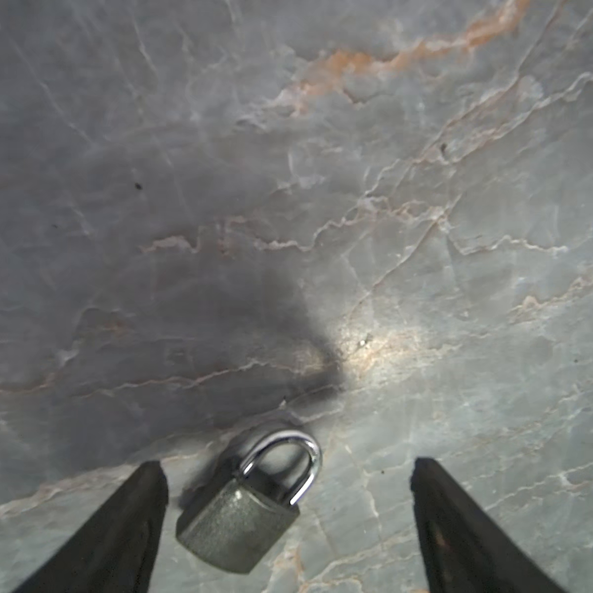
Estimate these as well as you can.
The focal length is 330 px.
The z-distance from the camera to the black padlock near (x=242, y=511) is 11.1 cm.
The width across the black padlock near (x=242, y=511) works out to 3.1 cm.
